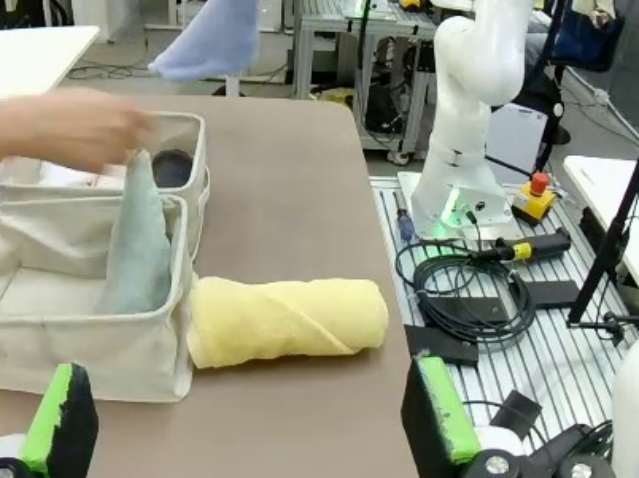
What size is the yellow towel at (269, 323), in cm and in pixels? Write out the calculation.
Physical size: about 22.3 cm
Opposite edges: (193, 323), (387, 323)
Size in the image = 387 - 193 = 194 px
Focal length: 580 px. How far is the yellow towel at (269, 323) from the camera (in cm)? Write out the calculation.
Distance from the camera = focal length * physical size / size in the image = 580 * 22.3 / 194 = 66.7 cm
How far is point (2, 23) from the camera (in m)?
3.443
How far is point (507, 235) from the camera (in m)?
1.076
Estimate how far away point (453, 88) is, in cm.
97.8
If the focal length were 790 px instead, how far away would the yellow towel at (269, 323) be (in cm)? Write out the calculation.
Distance from the camera = focal length * physical size / size in the image = 790 * 22.3 / 194 = 90.8 cm
